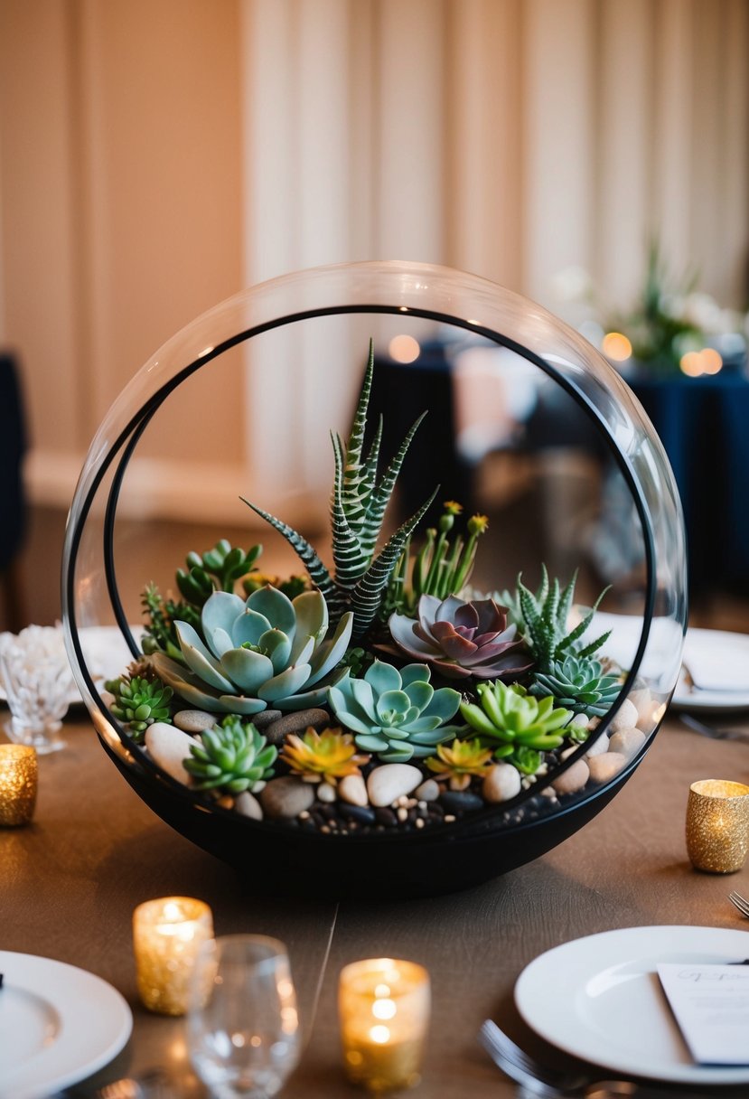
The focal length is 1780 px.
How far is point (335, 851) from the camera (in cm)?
109.8
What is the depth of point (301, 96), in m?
5.04
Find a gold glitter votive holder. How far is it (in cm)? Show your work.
Position in the image: (168, 950)
Opposite edges: (158, 1013), (177, 897)
Apparent size = √((177 - 158)² + (1013 - 897)²) = 118 px
True size ≈ 6.9 cm
Depth = focal length · true size / apparent size = 1780 · 6.9 / 118 = 104.1 cm
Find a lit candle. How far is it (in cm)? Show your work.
Position in the image: (383, 1022)
Opposite edges: (383, 958), (383, 1090)
Apparent size = 1090 - 958 = 132 px
True size ≈ 7.1 cm
Depth = focal length · true size / apparent size = 1780 · 7.1 / 132 = 95.7 cm
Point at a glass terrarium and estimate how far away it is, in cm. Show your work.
Position in the image: (385, 584)
Opposite edges: (266, 887), (503, 289)
Apparent size = √((503 - 266)² + (887 - 289)²) = 643 px
True size ≈ 45.2 cm
Depth = focal length · true size / apparent size = 1780 · 45.2 / 643 = 125.1 cm
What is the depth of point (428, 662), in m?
1.23
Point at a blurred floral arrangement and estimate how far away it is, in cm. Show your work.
Position in the image: (660, 322)
Opposite edges: (557, 294), (745, 346)
Apparent size = √((745 - 557)² + (346 - 294)²) = 195 px
True size ≈ 40.5 cm
Depth = focal length · true size / apparent size = 1780 · 40.5 / 195 = 369.7 cm
